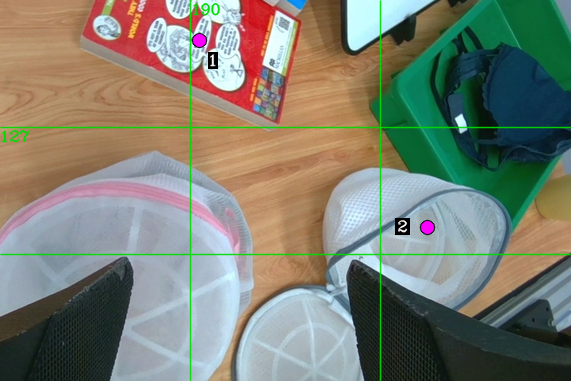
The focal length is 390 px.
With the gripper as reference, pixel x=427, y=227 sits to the right.
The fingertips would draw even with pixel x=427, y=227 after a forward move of 159 mm.
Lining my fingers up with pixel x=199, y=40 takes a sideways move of 42 mm left.
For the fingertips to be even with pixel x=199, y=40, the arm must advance 284 mm.
